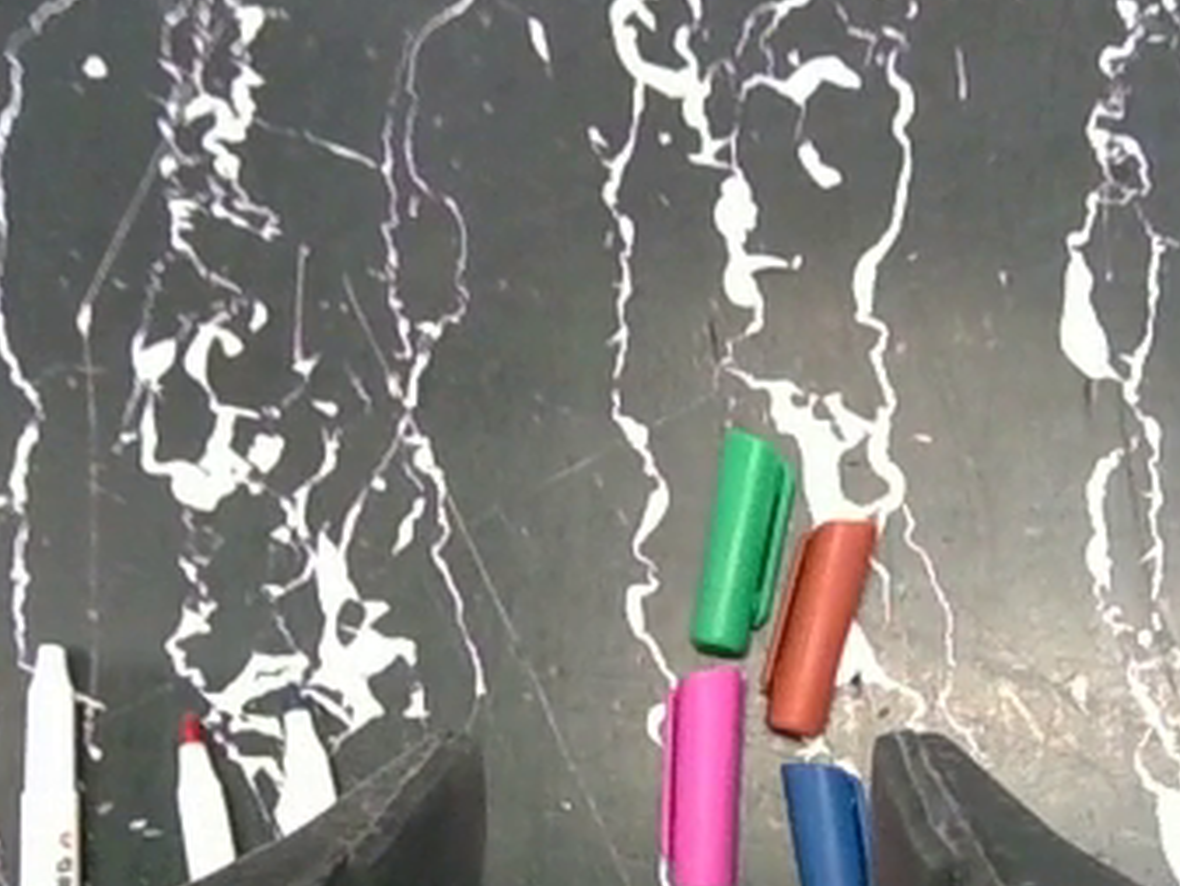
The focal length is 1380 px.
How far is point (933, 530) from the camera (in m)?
0.269
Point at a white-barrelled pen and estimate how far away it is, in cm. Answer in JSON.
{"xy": [50, 744], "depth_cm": 27.0}
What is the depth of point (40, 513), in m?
0.287
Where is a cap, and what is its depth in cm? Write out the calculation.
Location: (751, 520)
Endpoints: (726, 652), (764, 438)
Apparent size = sqrt((764 - 726)^2 + (652 - 438)^2) = 217 px
Real size: about 4.2 cm
Depth = focal length * real size / apparent size = 1380 * 4.2 / 217 = 26.7 cm
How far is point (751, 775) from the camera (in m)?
0.263
